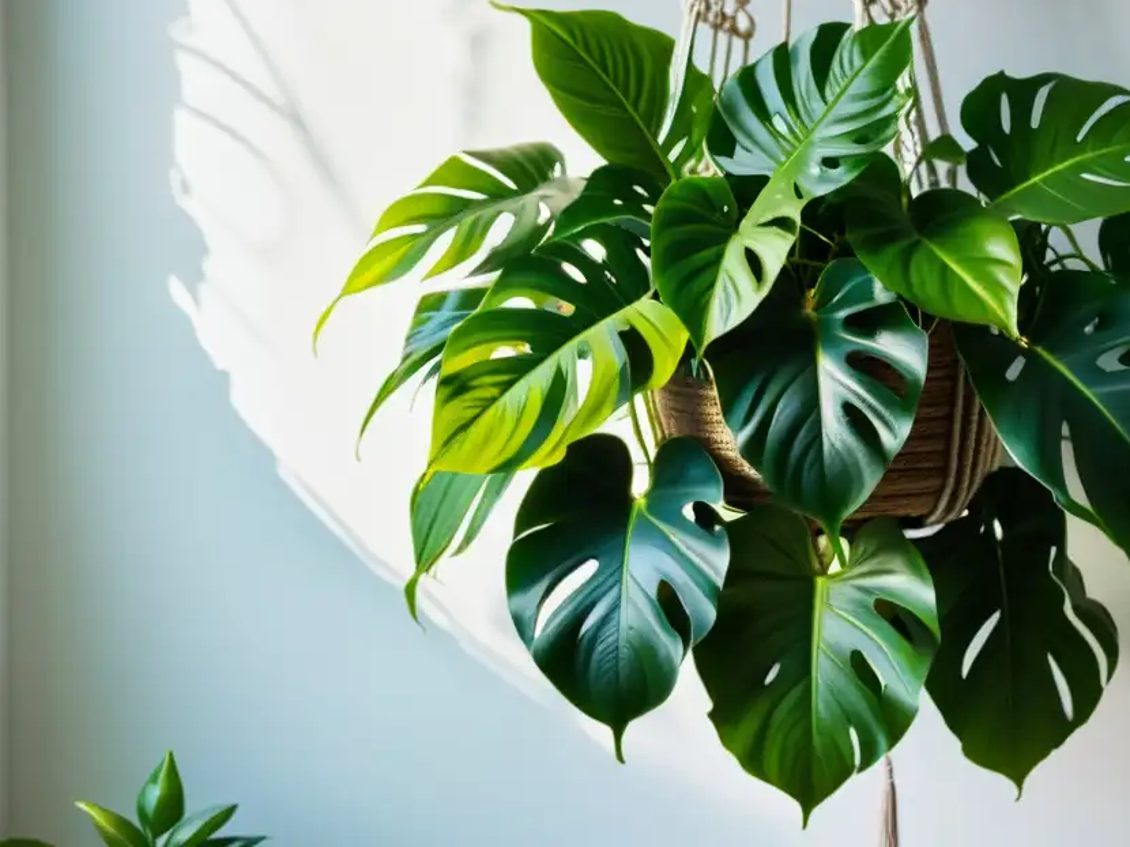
How far into the scene is the woven basket planter, counting from the camera? A rough figure will do. -> The woven basket planter sits about 1.27 meters away.
How far does the monstera leaf near column 1125, row 429 lie from the point of view of this shot? A rough figure will do. -> Approximately 1.18 meters.
Judging from the image, how far is pixel column 842, row 67 from the small plant leaf near column 626, row 579? A rough figure will do. -> ~0.40 meters
